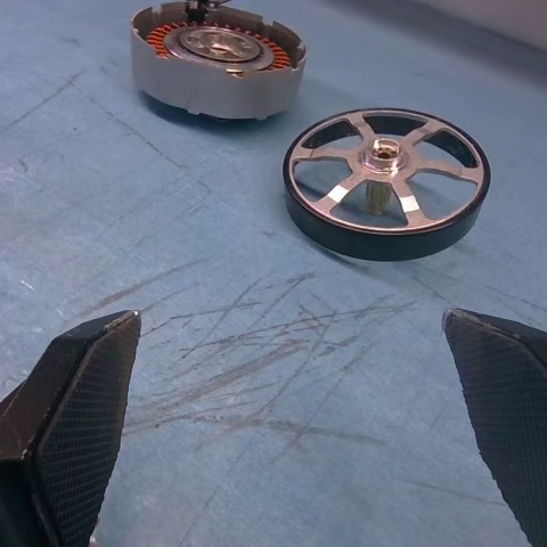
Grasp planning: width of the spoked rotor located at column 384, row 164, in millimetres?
The real-world width of the spoked rotor located at column 384, row 164 is close to 83 millimetres.

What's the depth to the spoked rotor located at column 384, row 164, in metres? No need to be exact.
Looking through the camera, the spoked rotor located at column 384, row 164 is about 0.18 metres away.

